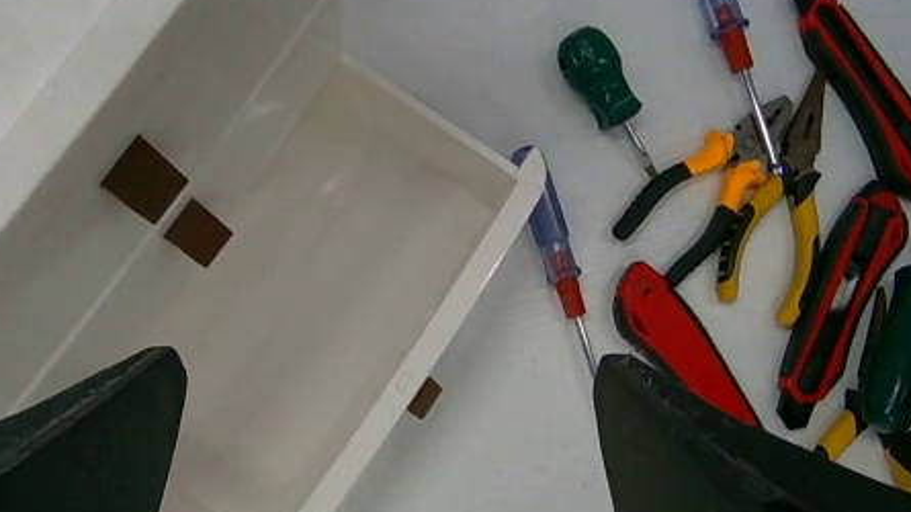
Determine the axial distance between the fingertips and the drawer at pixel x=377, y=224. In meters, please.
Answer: 0.238 m
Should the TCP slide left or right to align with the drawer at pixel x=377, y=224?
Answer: left
